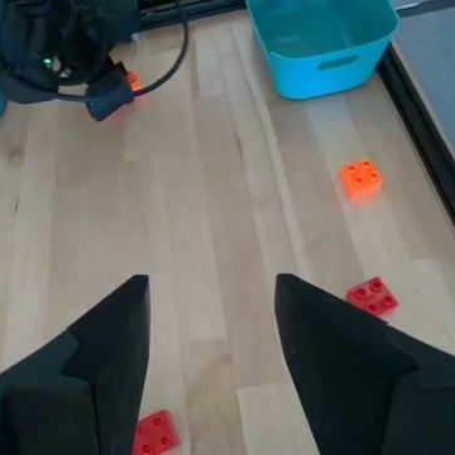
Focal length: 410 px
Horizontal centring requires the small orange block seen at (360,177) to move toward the left.
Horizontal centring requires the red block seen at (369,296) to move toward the left.
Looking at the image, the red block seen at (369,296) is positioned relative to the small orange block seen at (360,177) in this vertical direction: down.
